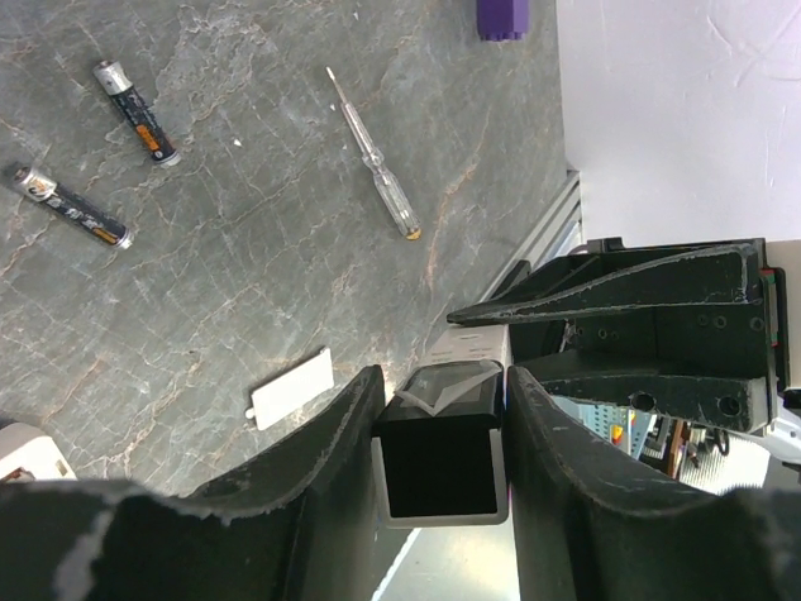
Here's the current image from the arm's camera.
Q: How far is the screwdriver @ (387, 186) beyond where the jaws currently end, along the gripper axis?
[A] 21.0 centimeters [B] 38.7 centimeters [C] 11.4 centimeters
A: [A] 21.0 centimeters
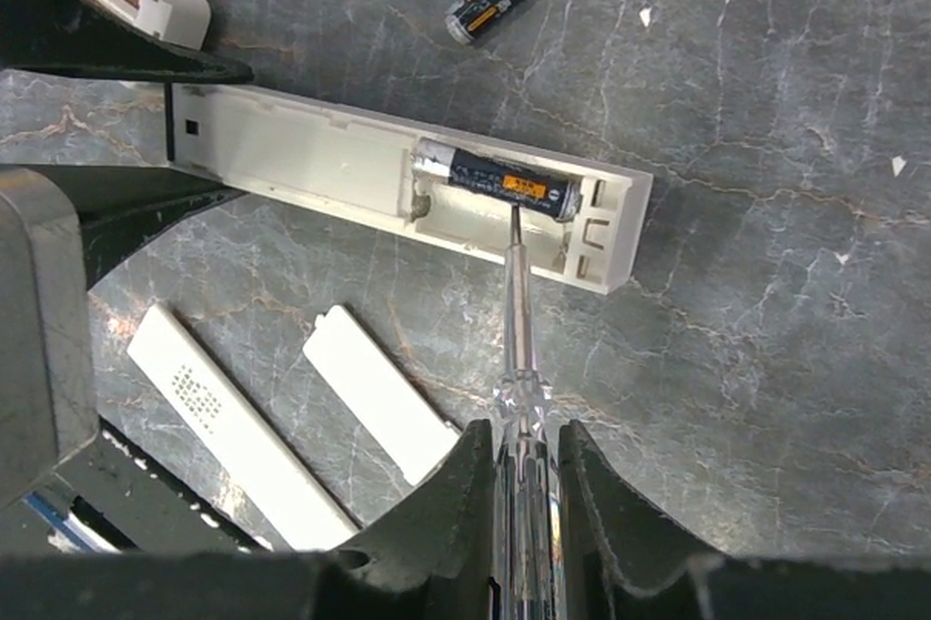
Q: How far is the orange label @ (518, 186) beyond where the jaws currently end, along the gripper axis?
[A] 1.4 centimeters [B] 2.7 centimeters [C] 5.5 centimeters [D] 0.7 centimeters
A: [C] 5.5 centimeters
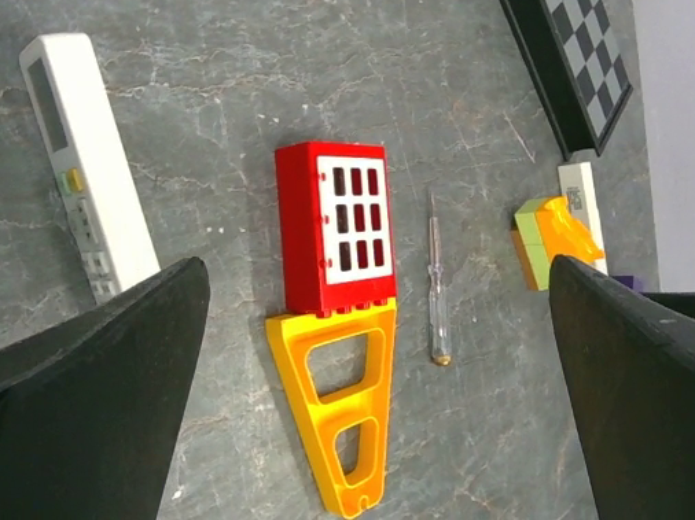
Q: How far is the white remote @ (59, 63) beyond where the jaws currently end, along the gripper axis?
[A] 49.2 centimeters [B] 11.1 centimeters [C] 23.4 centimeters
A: [B] 11.1 centimeters
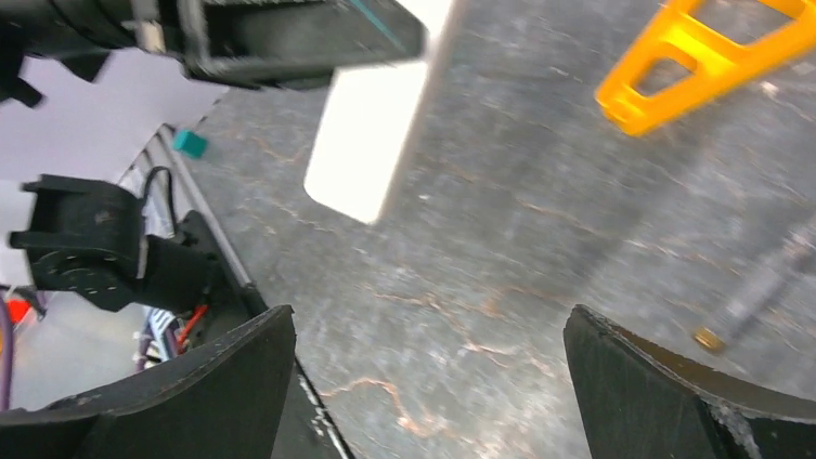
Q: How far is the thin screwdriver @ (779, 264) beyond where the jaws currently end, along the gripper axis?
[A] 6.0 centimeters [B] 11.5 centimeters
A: [A] 6.0 centimeters
